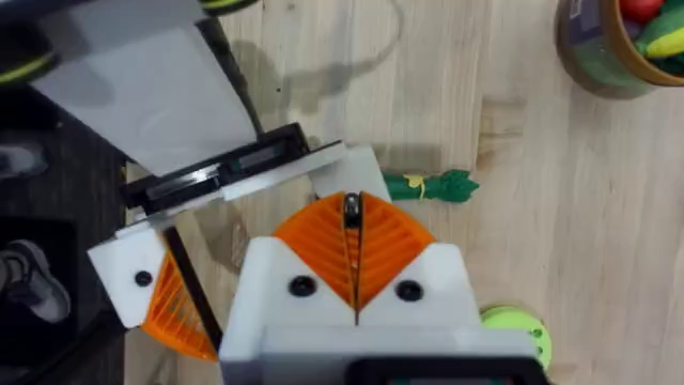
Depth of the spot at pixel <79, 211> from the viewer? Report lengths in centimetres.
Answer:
roughly 128.7 cm
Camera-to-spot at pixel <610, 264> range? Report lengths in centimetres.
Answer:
roughly 42.2 cm
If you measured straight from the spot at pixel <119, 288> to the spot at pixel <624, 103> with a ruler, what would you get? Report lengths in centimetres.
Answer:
roughly 48.0 cm
